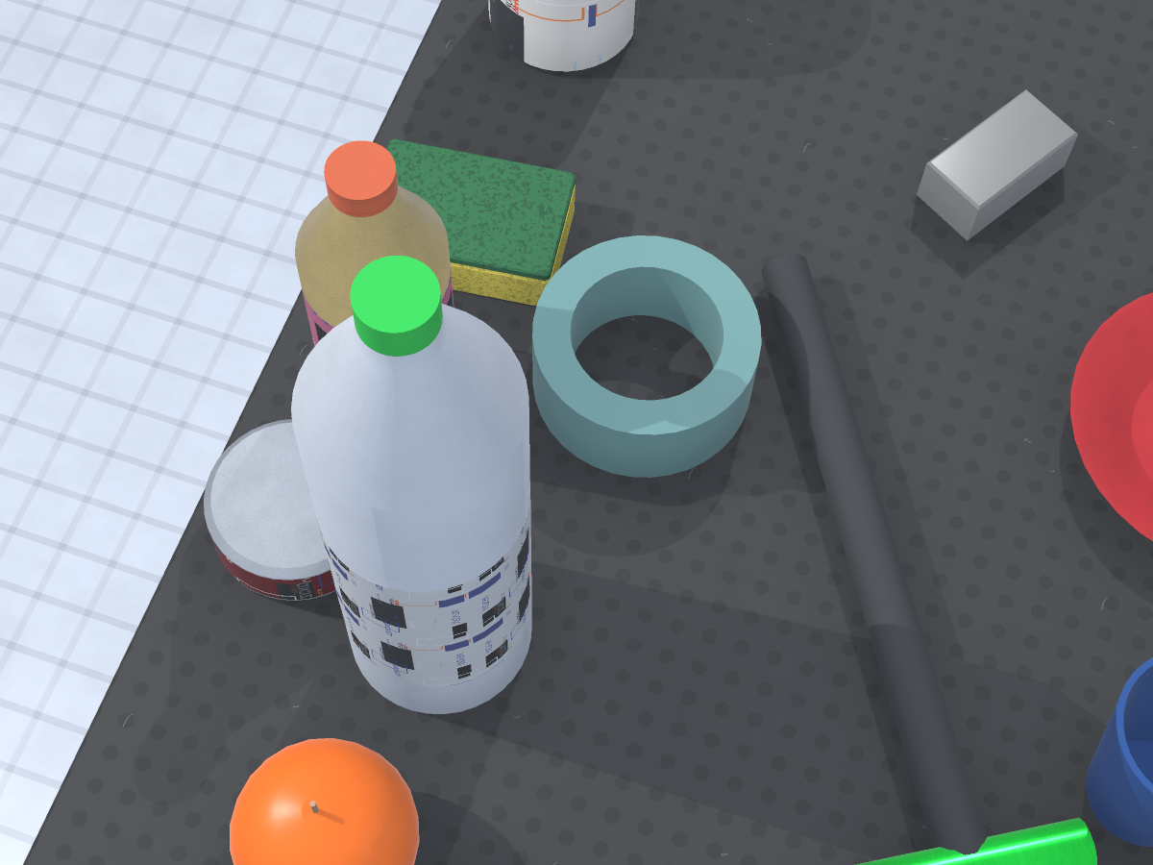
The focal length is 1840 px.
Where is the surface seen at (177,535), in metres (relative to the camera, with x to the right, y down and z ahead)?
(-0.368, 0.095, 1.696)

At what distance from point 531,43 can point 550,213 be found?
0.118 metres

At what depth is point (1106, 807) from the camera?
2.723 ft

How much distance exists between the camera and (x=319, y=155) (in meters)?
1.890

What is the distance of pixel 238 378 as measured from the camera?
69.75 inches

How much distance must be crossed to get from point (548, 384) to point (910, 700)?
0.228m

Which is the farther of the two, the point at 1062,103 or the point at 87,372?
the point at 87,372

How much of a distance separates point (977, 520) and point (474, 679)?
0.883ft

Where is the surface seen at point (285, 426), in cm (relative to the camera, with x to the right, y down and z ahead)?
(-14.2, -0.3, 89.7)

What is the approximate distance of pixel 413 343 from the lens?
613 mm

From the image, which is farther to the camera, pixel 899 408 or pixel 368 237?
pixel 899 408

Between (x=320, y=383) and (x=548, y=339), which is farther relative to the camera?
(x=548, y=339)

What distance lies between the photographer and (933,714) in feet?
2.777

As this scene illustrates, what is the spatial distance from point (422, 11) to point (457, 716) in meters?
1.259

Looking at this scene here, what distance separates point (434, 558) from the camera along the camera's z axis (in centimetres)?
70.2

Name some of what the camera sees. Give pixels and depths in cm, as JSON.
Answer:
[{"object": "sponge", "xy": [493, 216], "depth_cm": 95.5}]

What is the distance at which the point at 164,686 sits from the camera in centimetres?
87.3

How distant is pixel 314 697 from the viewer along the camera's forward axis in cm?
87.2
